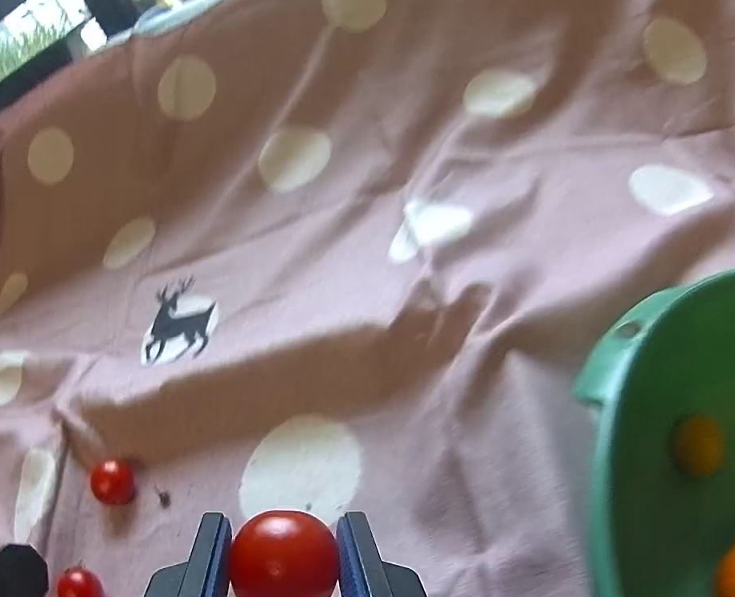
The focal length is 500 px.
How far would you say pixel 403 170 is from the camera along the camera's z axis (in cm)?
40.7

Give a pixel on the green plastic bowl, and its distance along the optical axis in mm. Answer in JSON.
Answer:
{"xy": [688, 330], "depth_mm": 169}

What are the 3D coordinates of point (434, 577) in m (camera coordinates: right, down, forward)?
(0.031, 0.113, 0.181)

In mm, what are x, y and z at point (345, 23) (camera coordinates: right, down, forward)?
(-11, -288, 459)

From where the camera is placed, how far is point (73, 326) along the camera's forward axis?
16.06 inches

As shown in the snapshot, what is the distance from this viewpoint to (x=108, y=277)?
0.451m

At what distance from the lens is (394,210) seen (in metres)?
0.381

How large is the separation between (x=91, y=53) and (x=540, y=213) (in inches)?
19.85

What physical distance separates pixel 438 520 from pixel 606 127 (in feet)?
1.202

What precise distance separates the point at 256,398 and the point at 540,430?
0.514 feet

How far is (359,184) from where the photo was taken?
406mm

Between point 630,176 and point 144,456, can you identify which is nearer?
point 144,456

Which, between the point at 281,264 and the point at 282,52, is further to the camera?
the point at 282,52

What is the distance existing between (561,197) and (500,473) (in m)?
0.228

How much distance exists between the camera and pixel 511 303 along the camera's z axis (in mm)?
250

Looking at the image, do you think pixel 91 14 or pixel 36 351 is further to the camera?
pixel 91 14

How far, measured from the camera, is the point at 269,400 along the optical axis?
0.888 feet

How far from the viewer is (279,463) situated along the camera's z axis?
0.252 meters
